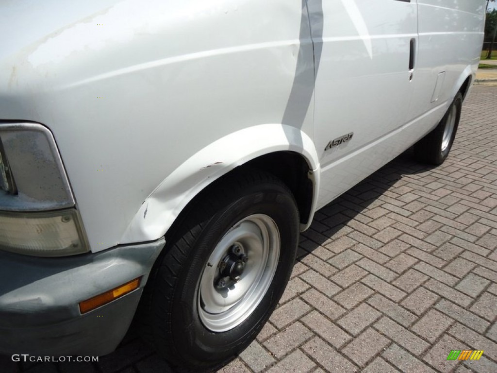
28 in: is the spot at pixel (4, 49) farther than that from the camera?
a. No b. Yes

b

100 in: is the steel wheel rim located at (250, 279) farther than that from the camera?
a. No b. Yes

a

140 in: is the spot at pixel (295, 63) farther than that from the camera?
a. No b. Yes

a

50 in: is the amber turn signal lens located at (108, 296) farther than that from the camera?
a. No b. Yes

b

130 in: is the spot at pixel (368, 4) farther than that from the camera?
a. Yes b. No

b

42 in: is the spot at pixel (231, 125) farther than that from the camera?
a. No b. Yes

b

